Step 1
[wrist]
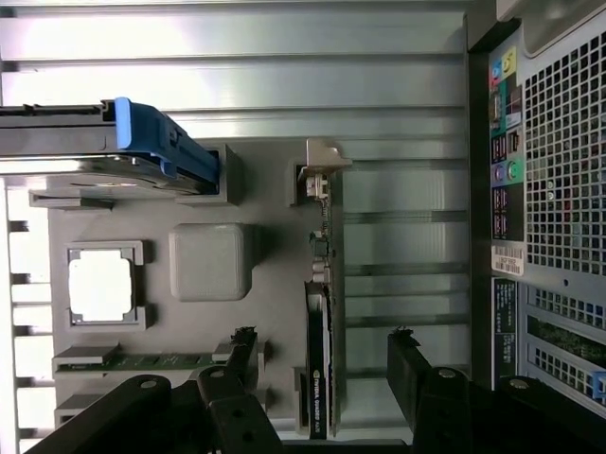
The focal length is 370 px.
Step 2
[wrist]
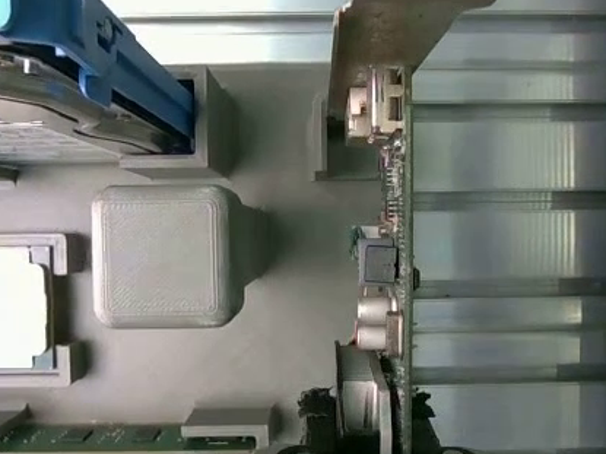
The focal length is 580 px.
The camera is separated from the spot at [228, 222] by 11.7 centimetres.
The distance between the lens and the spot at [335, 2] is 25.8 centimetres.
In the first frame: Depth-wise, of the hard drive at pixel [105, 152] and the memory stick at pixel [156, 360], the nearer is the hard drive.
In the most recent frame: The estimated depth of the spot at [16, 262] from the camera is 24.4 centimetres.
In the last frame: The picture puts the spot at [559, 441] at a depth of 25.4 centimetres.
